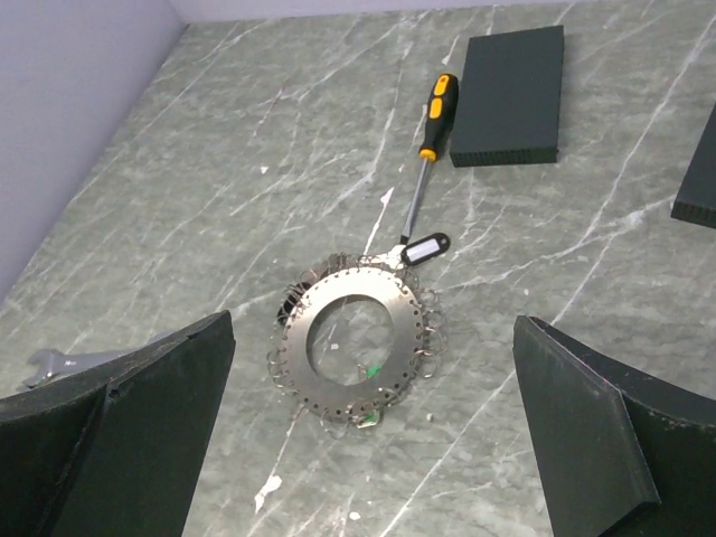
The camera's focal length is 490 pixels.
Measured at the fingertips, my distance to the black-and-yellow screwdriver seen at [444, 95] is 41.2 centimetres.
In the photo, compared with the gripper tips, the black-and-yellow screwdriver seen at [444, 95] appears higher.
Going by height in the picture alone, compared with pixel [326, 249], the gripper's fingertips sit lower.
